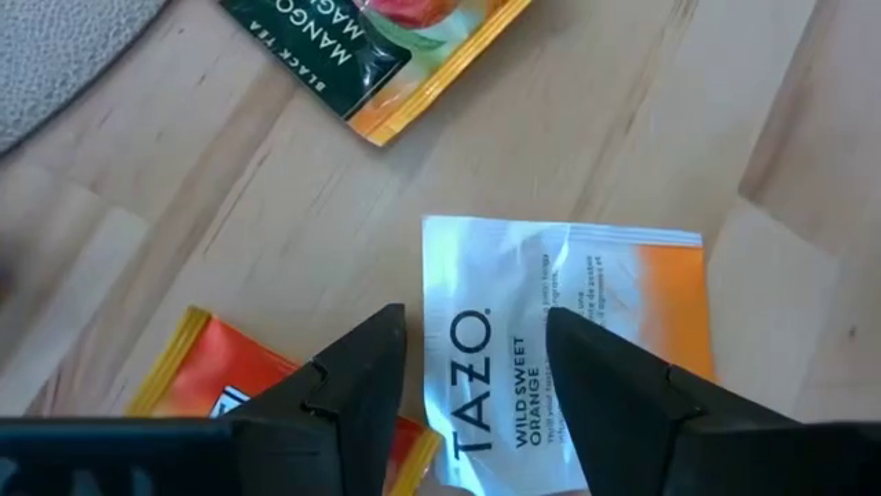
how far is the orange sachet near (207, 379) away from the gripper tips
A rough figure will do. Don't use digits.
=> Six centimetres
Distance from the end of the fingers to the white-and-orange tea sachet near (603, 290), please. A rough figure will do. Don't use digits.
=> Three centimetres
